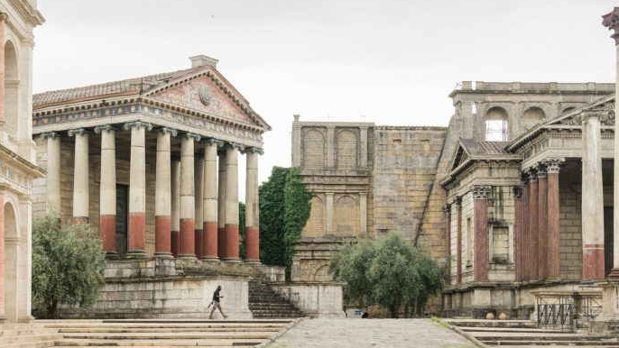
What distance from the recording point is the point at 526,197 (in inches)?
2109

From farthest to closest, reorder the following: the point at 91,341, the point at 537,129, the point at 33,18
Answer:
the point at 537,129
the point at 33,18
the point at 91,341

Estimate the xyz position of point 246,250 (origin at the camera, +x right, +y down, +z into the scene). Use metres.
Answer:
(-3.03, 3.68, 53.29)

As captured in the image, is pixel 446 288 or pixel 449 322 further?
pixel 446 288

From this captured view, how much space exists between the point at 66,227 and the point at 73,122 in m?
5.80

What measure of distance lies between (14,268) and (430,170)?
123 ft

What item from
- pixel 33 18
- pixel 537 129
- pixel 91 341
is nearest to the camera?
pixel 91 341

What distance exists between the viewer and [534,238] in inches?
2048

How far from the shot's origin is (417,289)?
183 feet

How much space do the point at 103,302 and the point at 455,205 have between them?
22226mm

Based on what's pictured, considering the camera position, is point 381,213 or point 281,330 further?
point 381,213

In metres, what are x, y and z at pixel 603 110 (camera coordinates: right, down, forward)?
(12.98, -2.81, 48.43)

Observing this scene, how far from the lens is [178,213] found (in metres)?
52.4

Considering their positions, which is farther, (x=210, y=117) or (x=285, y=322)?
(x=210, y=117)

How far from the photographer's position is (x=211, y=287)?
134 feet

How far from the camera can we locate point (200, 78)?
50.1 meters

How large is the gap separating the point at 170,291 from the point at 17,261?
42.2 feet

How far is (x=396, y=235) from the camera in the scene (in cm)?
5685

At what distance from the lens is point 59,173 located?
4903cm

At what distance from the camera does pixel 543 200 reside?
50779mm

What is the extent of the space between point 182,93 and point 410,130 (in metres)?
18.9

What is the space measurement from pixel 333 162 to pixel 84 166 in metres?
20.0

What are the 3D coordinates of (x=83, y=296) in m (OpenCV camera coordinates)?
(-8.72, 4.72, 42.72)
